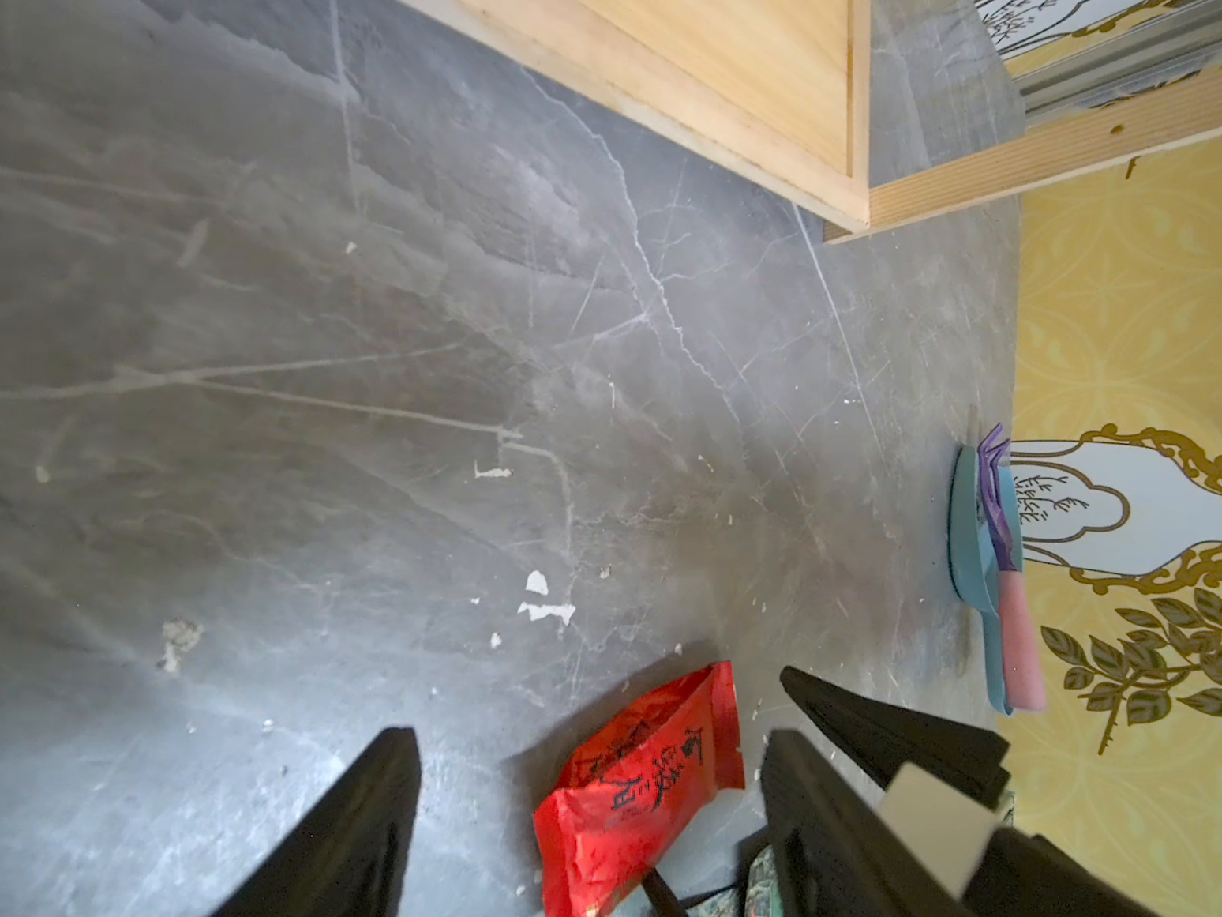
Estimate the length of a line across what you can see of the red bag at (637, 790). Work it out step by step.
True size: about 9.9 cm
Endpoints: (543, 879), (735, 698)
Apparent size = sqrt((735 - 543)^2 + (879 - 698)^2) = 264 px
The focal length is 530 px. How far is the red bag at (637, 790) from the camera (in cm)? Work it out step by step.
Distance = focal length * true size / apparent size = 530 * 9.9 / 264 = 19.9 cm
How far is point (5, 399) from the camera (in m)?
0.10
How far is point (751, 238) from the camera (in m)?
0.25
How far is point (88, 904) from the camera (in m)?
0.11
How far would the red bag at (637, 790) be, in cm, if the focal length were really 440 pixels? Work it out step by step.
Distance = focal length * true size / apparent size = 440 * 9.9 / 264 = 16.5 cm
